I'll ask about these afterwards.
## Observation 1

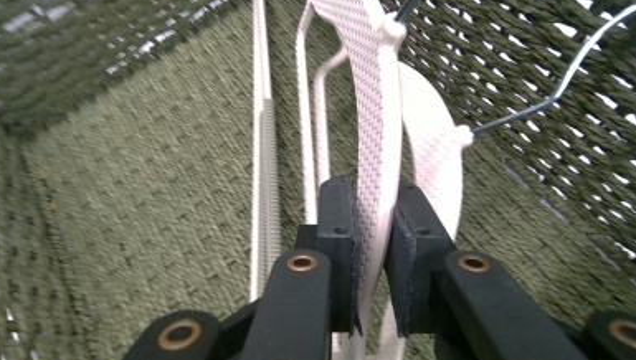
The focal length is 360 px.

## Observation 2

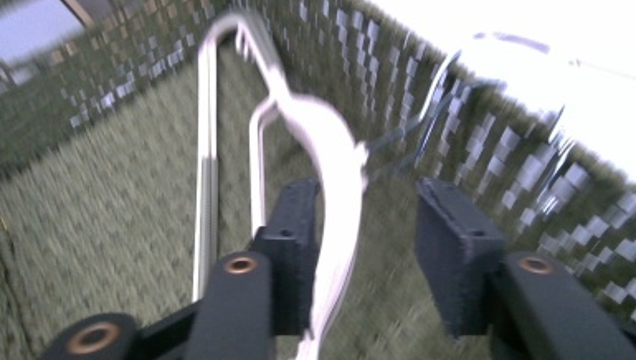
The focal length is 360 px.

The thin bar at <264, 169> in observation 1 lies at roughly 22.0 centimetres from the camera.
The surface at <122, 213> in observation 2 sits 26.0 centimetres from the camera.
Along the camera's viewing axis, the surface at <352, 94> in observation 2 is 22.8 centimetres out.
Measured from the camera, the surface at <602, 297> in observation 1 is 16.6 centimetres away.
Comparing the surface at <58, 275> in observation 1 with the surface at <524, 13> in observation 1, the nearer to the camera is the surface at <524, 13> in observation 1.
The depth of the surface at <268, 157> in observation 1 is 22.3 centimetres.
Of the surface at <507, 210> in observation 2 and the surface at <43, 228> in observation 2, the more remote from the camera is the surface at <43, 228> in observation 2.
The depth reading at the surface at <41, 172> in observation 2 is 28.8 centimetres.
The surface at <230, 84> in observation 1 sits 25.9 centimetres from the camera.
